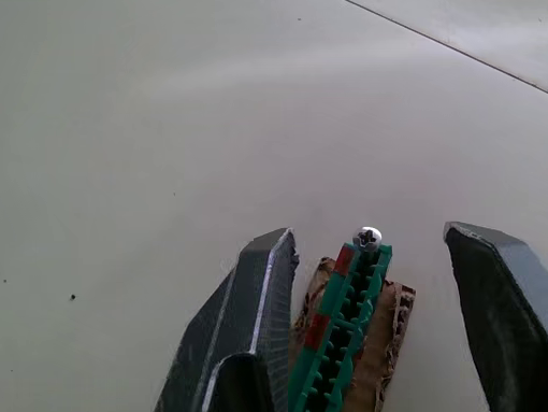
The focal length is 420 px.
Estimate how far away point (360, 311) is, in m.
0.107
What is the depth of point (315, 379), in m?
0.099
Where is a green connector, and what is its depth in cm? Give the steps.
Location: (337, 337)
Edge pixels: (308, 328), (363, 345)
Apparent span = √((363 - 308)² + (345 - 328)²) = 58 px
Physical span ≈ 1.4 cm
Depth = focal length × physical span / apparent span = 420 × 1.4 / 58 = 10.1 cm
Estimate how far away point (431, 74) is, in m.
0.162
